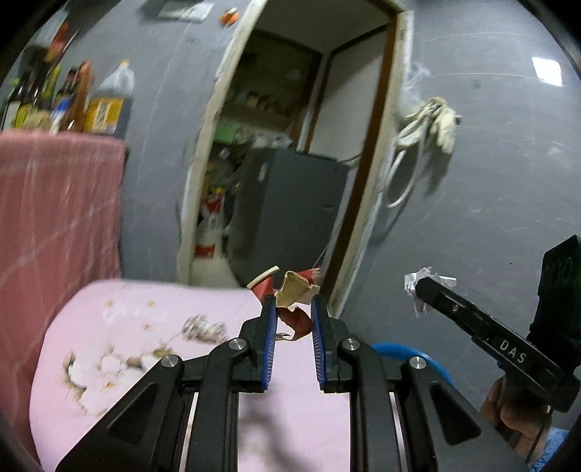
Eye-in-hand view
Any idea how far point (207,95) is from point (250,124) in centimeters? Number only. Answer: 137.9
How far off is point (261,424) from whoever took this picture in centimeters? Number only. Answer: 16.3
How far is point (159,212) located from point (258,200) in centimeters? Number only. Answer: 62.2
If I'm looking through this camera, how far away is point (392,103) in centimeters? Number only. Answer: 79.2
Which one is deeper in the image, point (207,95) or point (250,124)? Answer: point (250,124)
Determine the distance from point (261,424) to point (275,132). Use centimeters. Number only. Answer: 210.7
